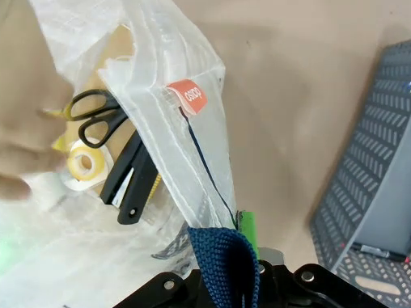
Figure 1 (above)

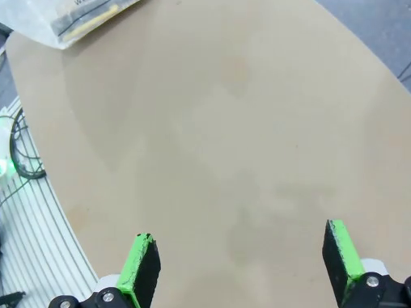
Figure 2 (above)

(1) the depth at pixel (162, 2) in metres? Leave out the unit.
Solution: 0.562
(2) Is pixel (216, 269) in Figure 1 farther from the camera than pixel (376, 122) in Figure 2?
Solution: Nope.
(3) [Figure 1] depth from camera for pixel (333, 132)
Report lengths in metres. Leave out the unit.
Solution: 0.343
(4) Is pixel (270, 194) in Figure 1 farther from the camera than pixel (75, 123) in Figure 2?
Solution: Nope.
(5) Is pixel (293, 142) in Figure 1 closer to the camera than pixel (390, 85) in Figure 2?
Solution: Yep.
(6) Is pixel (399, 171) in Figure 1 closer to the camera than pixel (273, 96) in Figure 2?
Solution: Yep.
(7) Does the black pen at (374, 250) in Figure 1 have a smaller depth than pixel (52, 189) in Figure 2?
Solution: Yep.
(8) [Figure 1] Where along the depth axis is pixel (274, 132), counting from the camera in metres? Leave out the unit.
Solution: 0.350
